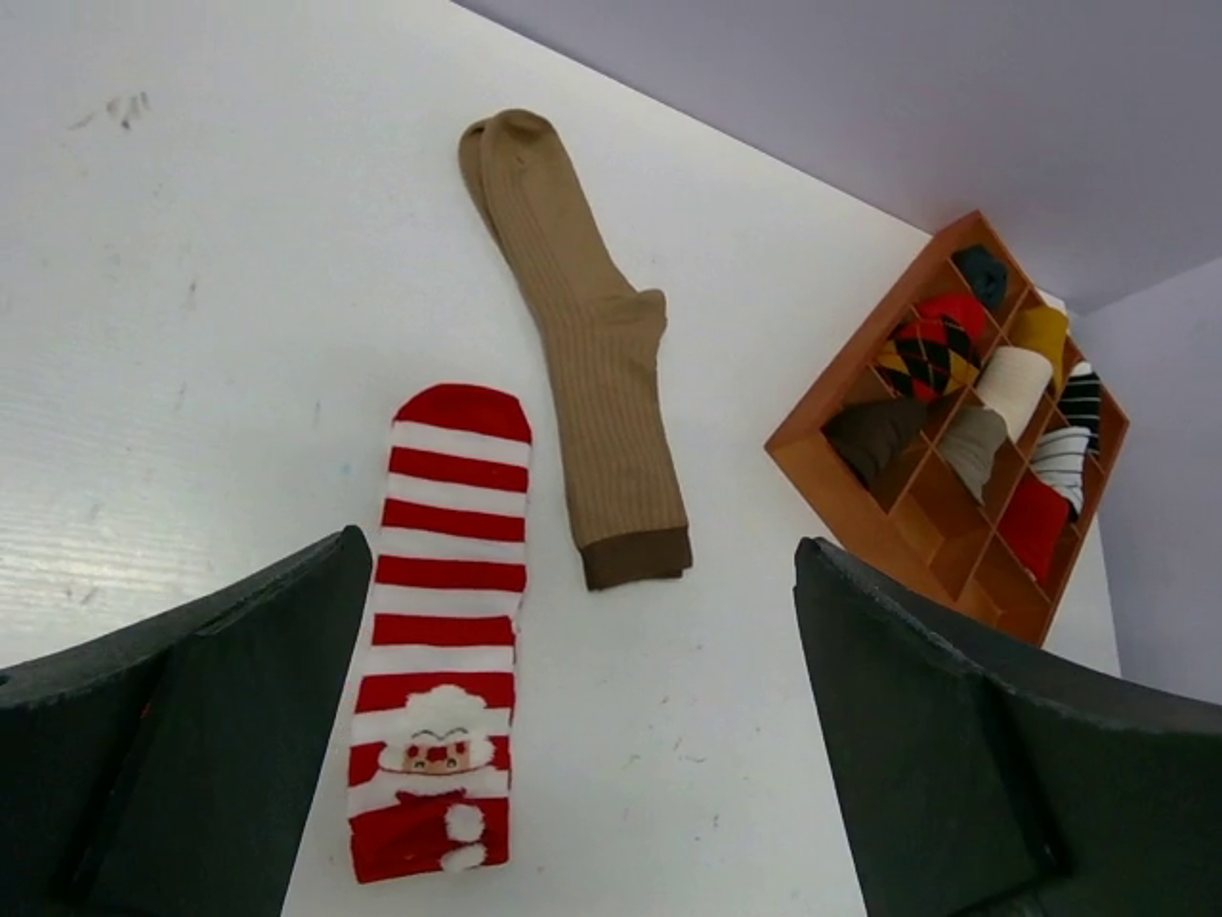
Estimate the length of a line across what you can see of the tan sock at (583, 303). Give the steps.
Physical size ≈ 31.4 cm
Opposite edges: (525, 111), (667, 577)
Size in the image = sqrt((667 - 525)^2 + (577 - 111)^2) = 487 px
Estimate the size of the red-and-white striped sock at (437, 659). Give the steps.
Physical size ≈ 24.7 cm
Opposite edges: (424, 872), (456, 384)
Size in the image = sqrt((456 - 424)^2 + (872 - 384)^2) = 489 px
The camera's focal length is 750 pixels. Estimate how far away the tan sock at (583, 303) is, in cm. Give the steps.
Depth = focal length * physical size / size in the image = 750 * 31.4 / 487 = 48.4 cm
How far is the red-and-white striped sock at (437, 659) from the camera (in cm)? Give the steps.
Depth = focal length * physical size / size in the image = 750 * 24.7 / 489 = 37.9 cm
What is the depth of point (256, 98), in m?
0.43
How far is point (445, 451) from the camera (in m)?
0.41
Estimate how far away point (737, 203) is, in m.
0.60
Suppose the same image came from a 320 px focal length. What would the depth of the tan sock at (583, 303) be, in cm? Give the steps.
Depth = focal length * physical size / size in the image = 320 * 31.4 / 487 = 20.6 cm
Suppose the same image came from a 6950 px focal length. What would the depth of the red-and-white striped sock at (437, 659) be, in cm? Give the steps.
Depth = focal length * physical size / size in the image = 6950 * 24.7 / 489 = 351.1 cm
